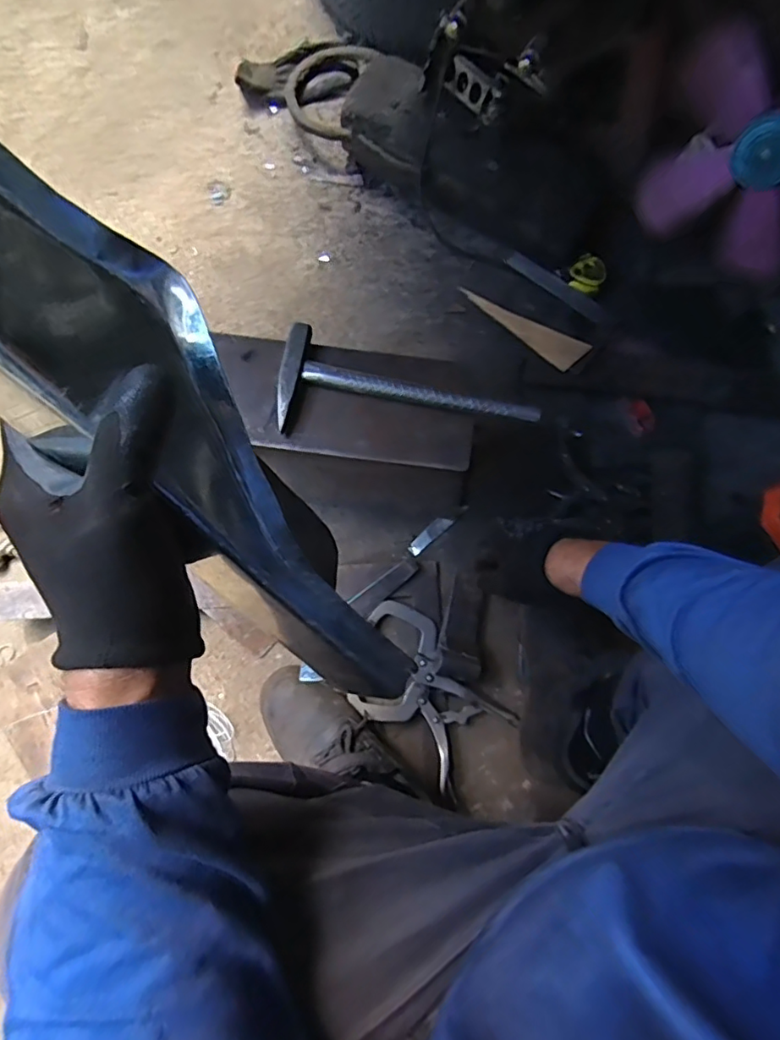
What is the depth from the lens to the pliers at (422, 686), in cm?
77.3
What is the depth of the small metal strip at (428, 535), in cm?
83.2
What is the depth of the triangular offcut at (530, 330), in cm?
87.8
